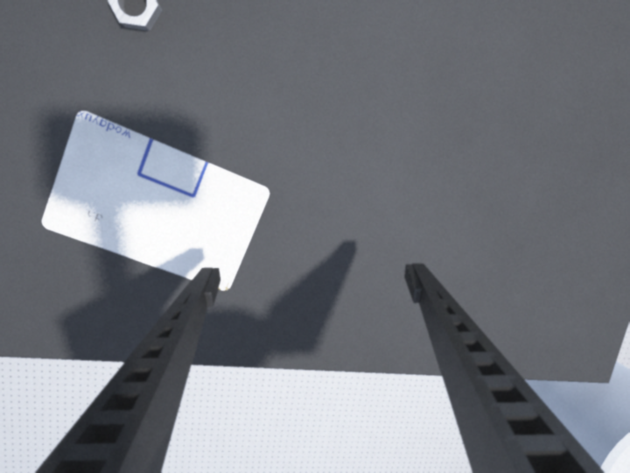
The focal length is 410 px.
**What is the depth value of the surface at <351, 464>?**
~106.3 cm

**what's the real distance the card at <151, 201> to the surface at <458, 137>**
~14.6 cm

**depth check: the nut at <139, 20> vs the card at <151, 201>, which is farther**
The card

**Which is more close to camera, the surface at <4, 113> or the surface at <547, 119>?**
The surface at <4, 113>

